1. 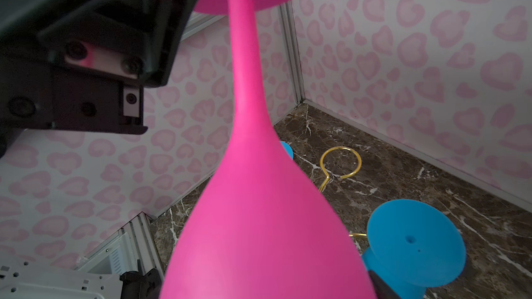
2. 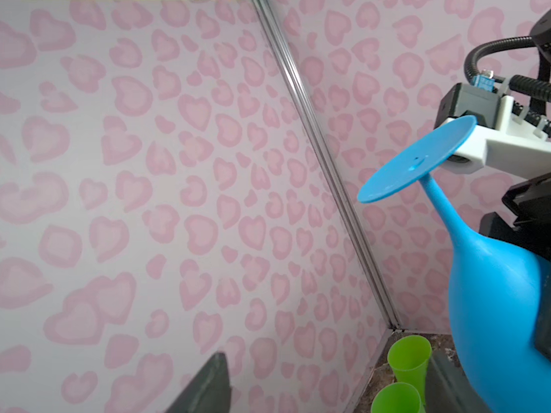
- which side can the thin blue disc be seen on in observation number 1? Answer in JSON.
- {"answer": "right"}
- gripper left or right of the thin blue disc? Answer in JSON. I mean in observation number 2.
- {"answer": "left"}
